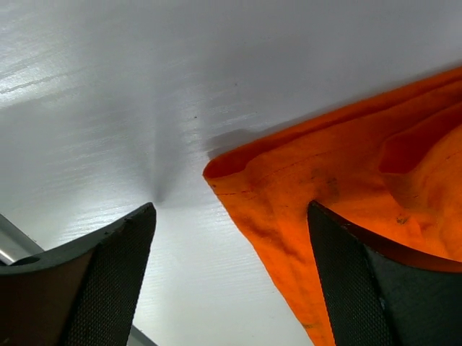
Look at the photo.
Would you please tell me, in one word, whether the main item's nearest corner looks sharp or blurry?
Sharp
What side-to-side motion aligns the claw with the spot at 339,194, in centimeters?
5.6 right
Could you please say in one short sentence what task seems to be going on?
The gripper seems to be getting ready to grasp a piece of orange cloth.
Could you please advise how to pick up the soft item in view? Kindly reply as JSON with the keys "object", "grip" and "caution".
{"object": "orange cloth", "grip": "pinch a corner or fold gently between the fingers", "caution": "lift slowly and avoid scraping the surface underneath"}
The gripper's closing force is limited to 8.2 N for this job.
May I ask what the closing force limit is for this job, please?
8.2 N
